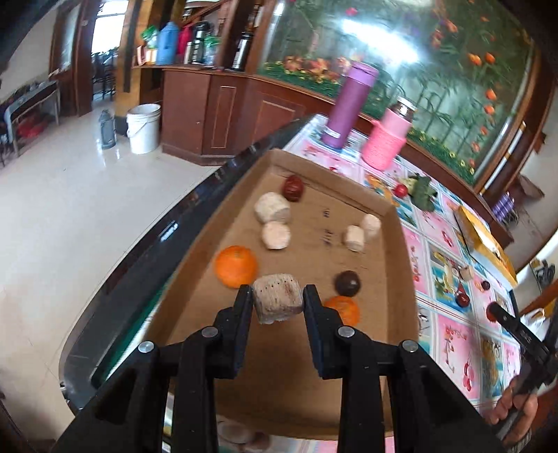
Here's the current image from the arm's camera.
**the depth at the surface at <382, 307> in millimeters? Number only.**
206

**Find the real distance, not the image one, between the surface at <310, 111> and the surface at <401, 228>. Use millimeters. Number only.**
1189

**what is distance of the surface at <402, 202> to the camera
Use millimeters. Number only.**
395

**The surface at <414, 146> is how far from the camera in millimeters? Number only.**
1067

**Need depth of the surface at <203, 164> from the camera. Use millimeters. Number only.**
1503

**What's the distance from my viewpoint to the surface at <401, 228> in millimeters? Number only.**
254

